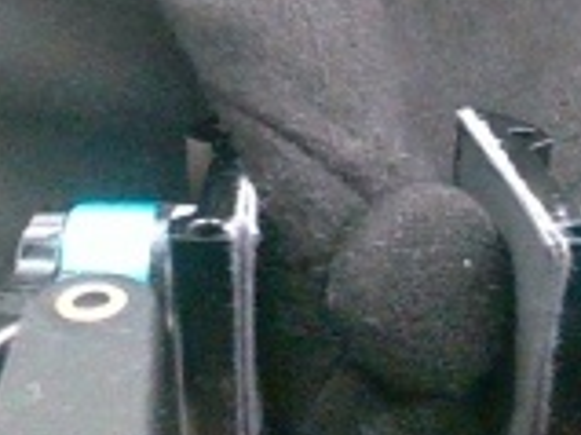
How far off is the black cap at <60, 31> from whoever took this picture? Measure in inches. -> 4.7in.
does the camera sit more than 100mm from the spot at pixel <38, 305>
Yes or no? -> No.
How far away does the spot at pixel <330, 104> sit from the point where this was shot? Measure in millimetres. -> 107mm.
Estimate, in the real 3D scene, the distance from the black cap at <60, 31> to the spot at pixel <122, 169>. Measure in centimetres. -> 2.4cm.
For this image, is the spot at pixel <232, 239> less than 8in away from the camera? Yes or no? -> Yes.
